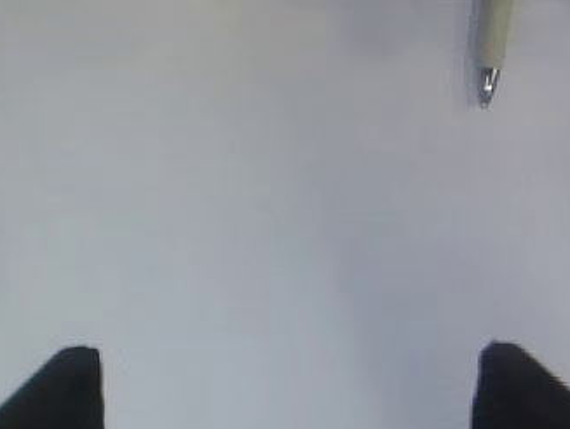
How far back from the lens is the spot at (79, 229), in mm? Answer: 356mm.
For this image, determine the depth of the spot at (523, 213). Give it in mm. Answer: 361mm.
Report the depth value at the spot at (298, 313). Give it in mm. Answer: 356mm.
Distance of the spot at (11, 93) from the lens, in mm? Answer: 359mm.
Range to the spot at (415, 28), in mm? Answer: 366mm.
